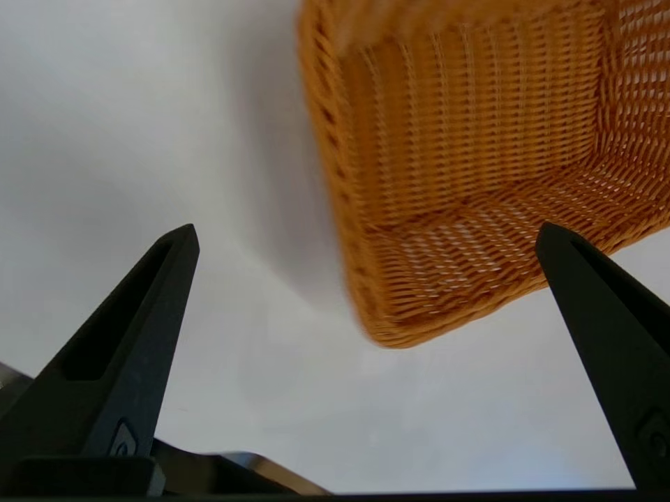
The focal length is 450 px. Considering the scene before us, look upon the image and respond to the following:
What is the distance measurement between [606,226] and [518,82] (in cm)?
11.4

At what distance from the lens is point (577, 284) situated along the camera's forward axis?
0.333 ft

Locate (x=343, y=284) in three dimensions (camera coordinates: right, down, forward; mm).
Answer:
(5, 22, 293)

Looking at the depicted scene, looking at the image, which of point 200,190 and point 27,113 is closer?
point 27,113

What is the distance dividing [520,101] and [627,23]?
93 mm

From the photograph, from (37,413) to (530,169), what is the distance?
0.326 m

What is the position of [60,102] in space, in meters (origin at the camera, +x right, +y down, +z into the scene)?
(-0.122, -0.066, 0.200)

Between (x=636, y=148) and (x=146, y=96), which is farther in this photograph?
(x=636, y=148)

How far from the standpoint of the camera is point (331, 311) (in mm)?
297

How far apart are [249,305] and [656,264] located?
0.392 meters

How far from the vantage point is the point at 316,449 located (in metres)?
0.338

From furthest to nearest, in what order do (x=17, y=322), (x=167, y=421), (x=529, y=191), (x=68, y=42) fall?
1. (x=529, y=191)
2. (x=167, y=421)
3. (x=17, y=322)
4. (x=68, y=42)

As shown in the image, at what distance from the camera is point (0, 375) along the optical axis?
9.09 inches

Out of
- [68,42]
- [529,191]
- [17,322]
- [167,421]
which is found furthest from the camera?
[529,191]

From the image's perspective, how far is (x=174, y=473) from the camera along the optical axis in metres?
0.294

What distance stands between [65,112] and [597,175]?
1.120 feet

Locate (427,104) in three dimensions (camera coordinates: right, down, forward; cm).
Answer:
(5.6, -8.9, 27.4)

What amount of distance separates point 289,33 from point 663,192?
27.9 centimetres

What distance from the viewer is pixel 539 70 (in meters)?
0.296

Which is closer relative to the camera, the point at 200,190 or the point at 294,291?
the point at 200,190

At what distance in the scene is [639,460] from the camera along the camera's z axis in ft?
0.268

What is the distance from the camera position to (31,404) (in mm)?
68

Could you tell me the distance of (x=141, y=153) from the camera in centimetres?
22.0
